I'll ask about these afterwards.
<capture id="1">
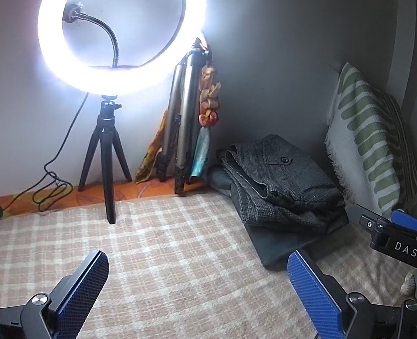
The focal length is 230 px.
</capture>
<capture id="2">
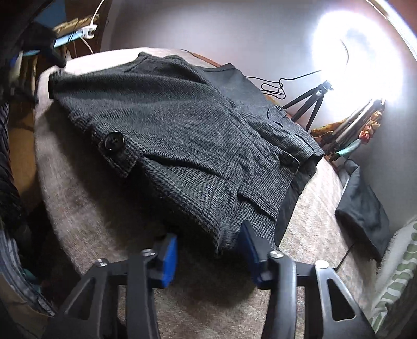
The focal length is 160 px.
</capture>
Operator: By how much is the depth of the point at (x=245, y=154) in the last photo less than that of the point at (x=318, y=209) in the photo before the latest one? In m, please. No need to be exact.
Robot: 0.15 m
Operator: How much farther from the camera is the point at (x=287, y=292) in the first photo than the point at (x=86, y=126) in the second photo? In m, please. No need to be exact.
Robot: 0.17 m
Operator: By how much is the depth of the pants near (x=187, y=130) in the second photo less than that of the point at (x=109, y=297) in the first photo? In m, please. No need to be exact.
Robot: 0.05 m
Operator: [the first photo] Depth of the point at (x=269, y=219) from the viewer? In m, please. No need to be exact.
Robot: 0.31 m
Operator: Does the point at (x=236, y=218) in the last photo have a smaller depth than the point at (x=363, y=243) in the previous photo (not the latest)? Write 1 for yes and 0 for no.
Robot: 1
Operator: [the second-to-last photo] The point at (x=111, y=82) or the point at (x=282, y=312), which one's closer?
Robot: the point at (x=282, y=312)
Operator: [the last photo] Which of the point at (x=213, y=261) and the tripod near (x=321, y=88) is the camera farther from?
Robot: the tripod near (x=321, y=88)
